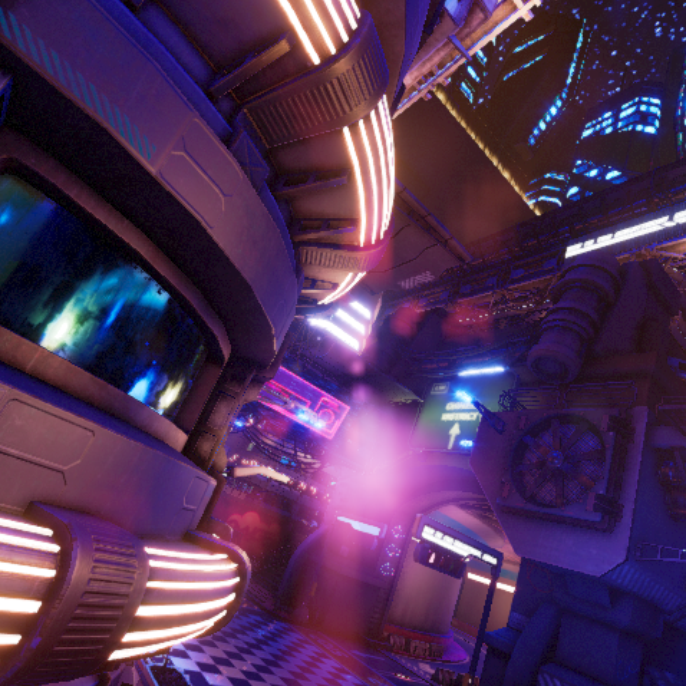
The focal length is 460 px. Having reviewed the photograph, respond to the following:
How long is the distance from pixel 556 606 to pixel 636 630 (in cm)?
403

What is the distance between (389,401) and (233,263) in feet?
97.6

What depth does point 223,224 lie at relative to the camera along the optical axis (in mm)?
3933

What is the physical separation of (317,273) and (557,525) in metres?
14.7

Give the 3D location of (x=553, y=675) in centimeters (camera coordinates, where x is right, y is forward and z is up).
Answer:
(784, 1589, -1241)

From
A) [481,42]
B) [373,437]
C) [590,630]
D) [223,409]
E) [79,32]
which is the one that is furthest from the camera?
[373,437]

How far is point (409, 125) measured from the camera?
82.7 metres

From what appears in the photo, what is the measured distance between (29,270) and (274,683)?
18.4 metres

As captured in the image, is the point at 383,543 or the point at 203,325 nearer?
the point at 203,325

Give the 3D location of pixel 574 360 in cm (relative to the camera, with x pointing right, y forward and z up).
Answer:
(1168, 2269, -99)

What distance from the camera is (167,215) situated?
12.2ft

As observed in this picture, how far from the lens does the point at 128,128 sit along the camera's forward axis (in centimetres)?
325

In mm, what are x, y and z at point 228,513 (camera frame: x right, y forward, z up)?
(-12571, 49898, -19000)

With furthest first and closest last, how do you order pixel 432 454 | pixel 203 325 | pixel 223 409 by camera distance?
pixel 432 454, pixel 223 409, pixel 203 325

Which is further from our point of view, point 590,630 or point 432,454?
point 432,454

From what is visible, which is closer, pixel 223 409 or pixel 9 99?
pixel 9 99

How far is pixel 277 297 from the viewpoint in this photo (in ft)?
16.4

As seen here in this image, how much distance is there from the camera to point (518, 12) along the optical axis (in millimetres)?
16821

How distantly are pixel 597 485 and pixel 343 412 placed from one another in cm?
1940

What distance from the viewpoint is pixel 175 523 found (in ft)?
13.7

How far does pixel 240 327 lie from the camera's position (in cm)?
518

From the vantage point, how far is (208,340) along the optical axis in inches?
209

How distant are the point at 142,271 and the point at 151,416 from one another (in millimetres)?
1323
